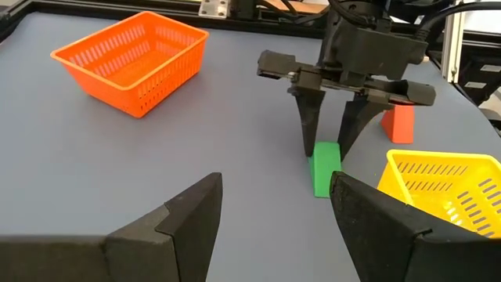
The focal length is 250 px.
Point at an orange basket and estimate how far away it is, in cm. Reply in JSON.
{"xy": [129, 63], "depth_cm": 36.4}
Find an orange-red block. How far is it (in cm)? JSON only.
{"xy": [397, 122], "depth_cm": 31.9}
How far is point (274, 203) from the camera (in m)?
0.251
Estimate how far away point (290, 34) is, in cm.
47.7
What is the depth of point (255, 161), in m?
0.282
